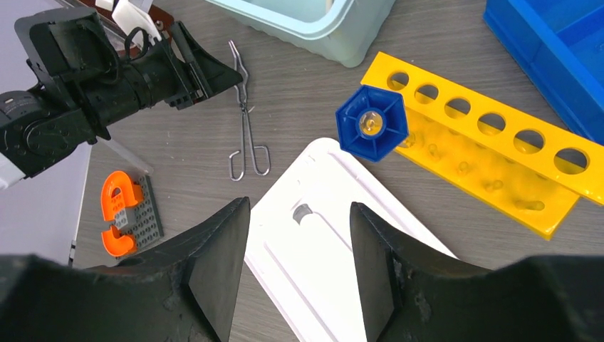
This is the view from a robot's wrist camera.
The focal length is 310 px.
Query: Who's closer to the camera, pixel (x=572, y=125) or pixel (x=158, y=187)?
Result: Pixel (x=572, y=125)
Query: Give me the direct distance from pixel (x=158, y=187) to pixel (x=380, y=323). Give it in centimeters.
Result: 56.9 centimeters
Query: Which is closer to where the photo was taken from, pixel (x=331, y=18) or pixel (x=219, y=78)?
Result: Pixel (x=331, y=18)
Query: quick q: pixel (x=380, y=323) farther from cam than pixel (x=565, y=158)?
Result: No
Query: Find the depth of pixel (x=340, y=218). Give it in centimeters.
Result: 40.9 centimeters
